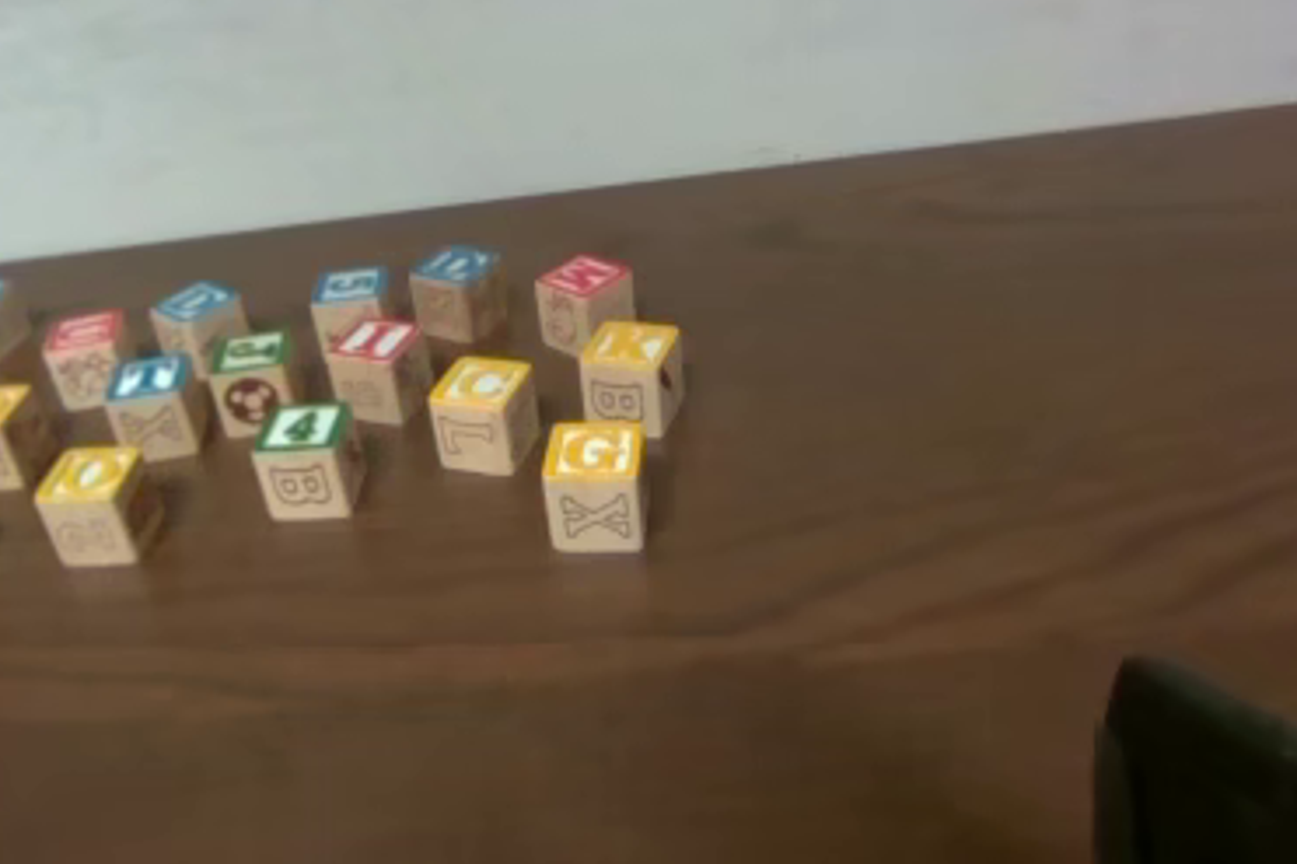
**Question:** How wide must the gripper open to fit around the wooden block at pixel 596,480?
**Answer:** Roughly 3 cm

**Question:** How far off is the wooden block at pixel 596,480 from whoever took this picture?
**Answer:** Roughly 35 cm

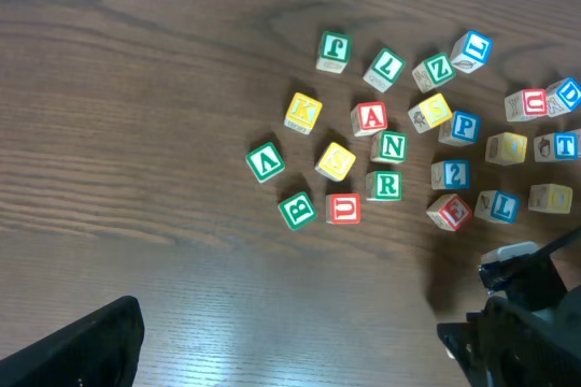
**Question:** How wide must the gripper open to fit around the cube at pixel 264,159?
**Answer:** Roughly 3 cm

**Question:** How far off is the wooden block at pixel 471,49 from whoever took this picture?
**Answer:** Roughly 39 cm

